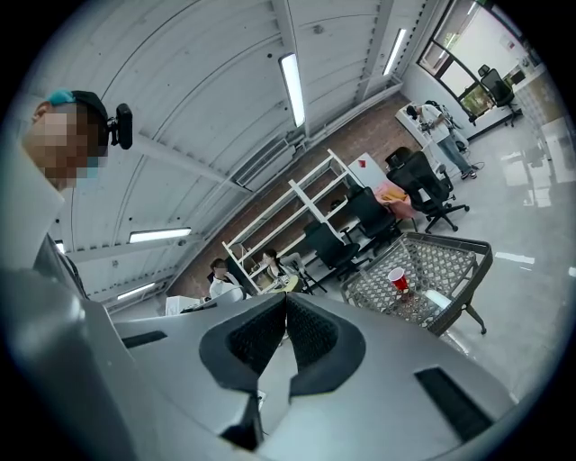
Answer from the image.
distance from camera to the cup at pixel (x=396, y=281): 0.45 m.
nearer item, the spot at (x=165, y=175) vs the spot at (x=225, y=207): The spot at (x=165, y=175).
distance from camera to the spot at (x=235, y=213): 3.35 m.
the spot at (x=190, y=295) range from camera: 3.91 m.
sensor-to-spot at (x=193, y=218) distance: 2.51 m.
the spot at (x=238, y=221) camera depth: 3.40 m.
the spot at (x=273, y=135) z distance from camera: 2.27 m.
